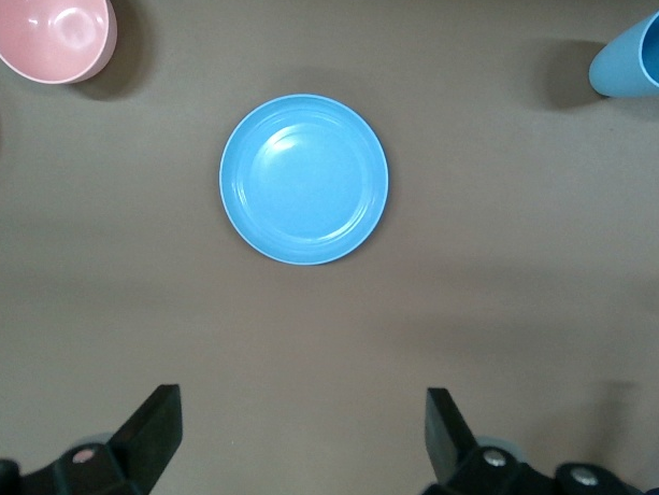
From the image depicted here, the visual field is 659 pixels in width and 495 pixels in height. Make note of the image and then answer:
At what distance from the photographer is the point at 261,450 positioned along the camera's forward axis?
58.6cm

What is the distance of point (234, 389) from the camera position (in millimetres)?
570

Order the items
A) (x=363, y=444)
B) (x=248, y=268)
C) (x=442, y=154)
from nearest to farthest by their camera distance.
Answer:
(x=442, y=154)
(x=248, y=268)
(x=363, y=444)

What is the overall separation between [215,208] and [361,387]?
0.305 metres

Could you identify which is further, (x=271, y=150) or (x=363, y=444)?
(x=363, y=444)

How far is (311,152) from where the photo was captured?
0.503 m

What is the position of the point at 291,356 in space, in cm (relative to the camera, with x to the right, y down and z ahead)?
(-5.0, 14.6, 55.7)

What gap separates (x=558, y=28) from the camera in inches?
18.46

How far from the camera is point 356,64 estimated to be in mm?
486

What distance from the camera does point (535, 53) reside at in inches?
18.69

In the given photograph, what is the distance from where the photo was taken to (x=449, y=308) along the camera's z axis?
53.5 cm

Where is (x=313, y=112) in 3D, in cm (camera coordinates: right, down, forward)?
(-1.9, -15.9, 49.0)

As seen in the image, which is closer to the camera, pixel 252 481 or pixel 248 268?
pixel 248 268

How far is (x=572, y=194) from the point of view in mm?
501

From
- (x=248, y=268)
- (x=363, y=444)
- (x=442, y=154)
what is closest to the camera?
(x=442, y=154)

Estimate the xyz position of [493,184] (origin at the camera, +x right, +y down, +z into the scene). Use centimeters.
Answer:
(20.1, -7.7, 50.4)

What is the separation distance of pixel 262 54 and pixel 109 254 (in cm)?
32.0

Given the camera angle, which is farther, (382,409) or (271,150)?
(382,409)

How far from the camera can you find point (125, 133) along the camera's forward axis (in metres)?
0.514

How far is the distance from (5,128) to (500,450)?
0.642 m

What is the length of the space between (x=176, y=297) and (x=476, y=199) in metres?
0.404

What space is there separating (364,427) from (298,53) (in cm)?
49.2

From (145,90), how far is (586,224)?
0.565 meters
